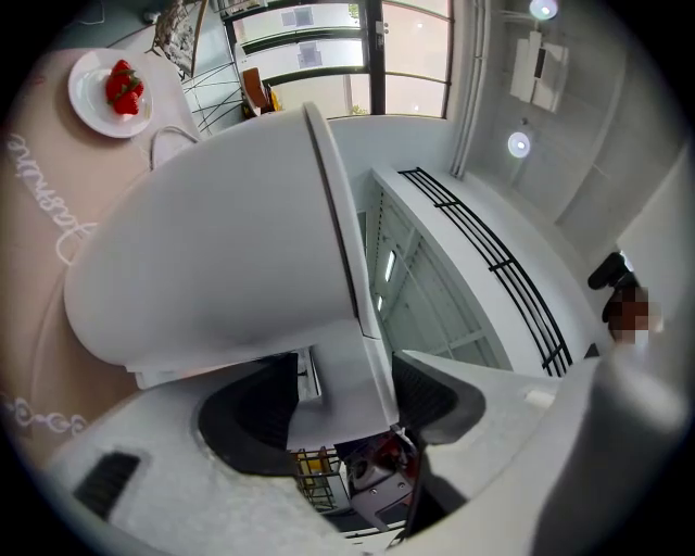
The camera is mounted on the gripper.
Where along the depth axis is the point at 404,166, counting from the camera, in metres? 3.582 m.
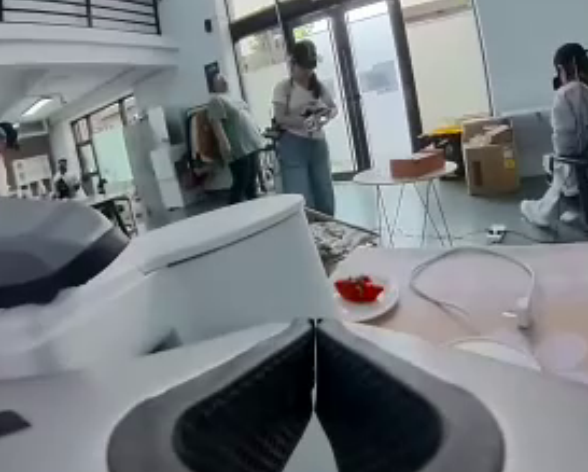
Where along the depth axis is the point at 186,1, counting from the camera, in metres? 4.205 m.
